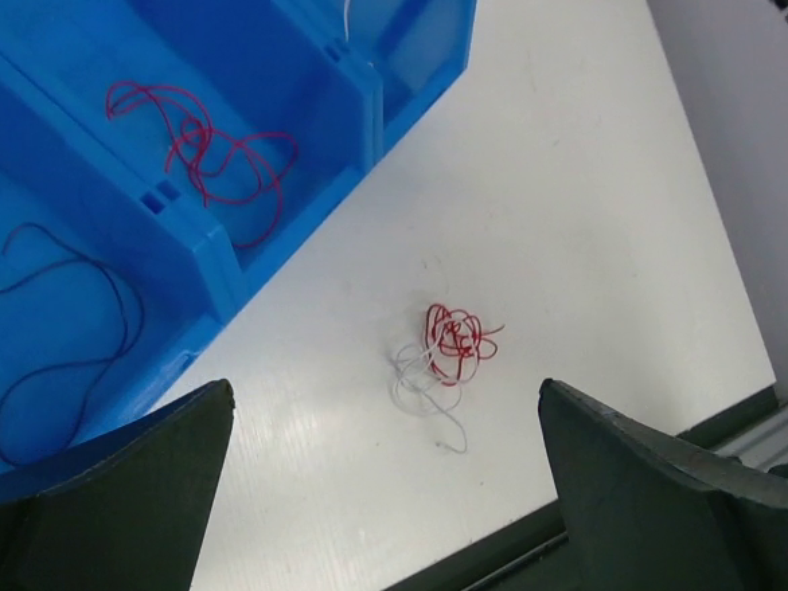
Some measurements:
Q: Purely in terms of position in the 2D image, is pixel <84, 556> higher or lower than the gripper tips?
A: Lower
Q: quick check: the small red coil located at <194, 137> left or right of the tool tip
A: Left
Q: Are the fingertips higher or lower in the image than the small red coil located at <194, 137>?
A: Lower
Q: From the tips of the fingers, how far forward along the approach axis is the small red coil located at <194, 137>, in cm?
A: About 26.9 centimetres
